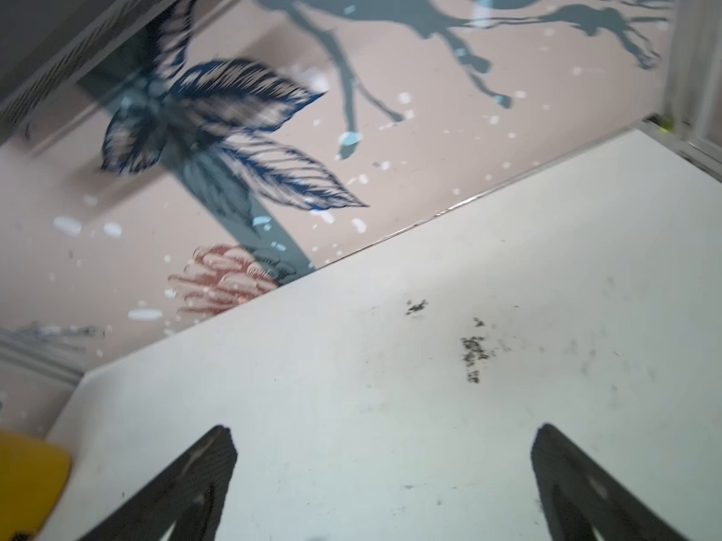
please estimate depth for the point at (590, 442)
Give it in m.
Maybe 0.220 metres.
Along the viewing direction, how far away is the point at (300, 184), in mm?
About 468 millimetres from the camera.
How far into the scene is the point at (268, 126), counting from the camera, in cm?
Somewhere near 41.4 centimetres.
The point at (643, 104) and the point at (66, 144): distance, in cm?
It's about 76.9 centimetres.
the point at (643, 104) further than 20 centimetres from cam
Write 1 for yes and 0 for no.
1
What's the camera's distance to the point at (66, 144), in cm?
Approximately 43.0 centimetres.
